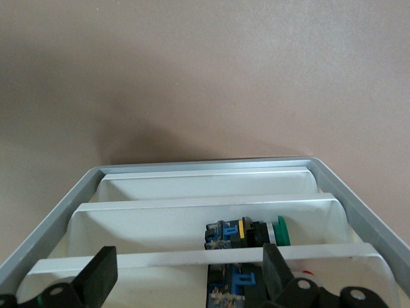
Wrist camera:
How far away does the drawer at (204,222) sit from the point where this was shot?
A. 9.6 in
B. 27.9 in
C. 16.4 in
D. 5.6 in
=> A. 9.6 in
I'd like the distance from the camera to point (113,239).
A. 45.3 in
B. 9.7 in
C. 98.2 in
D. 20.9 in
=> B. 9.7 in
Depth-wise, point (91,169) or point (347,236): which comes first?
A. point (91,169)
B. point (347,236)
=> B. point (347,236)
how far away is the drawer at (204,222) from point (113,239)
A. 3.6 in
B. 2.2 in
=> A. 3.6 in
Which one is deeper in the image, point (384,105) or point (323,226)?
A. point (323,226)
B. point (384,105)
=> B. point (384,105)
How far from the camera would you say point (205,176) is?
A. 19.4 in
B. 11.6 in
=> B. 11.6 in
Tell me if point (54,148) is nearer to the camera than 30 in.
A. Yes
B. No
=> A. Yes
